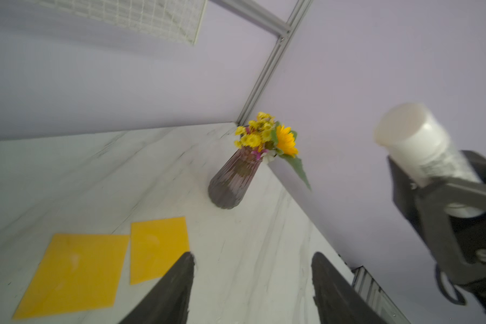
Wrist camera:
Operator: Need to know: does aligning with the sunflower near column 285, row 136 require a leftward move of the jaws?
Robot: no
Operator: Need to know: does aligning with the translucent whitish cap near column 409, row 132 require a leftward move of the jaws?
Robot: no
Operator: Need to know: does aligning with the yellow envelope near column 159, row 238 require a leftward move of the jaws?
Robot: yes
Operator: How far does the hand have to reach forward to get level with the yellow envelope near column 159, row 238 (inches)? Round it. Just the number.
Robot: 8
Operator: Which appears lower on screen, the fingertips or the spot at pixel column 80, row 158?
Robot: the fingertips
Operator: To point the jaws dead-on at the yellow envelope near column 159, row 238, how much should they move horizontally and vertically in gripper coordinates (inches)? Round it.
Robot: 8 to the left, 9 down
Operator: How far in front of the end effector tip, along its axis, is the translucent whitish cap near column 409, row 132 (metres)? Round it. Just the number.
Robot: 0.02
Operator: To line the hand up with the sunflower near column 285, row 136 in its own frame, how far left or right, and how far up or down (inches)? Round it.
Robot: 3 to the right, 2 down
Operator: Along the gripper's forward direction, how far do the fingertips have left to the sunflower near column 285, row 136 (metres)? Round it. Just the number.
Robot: 0.30
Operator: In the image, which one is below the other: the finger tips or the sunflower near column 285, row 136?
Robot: the finger tips
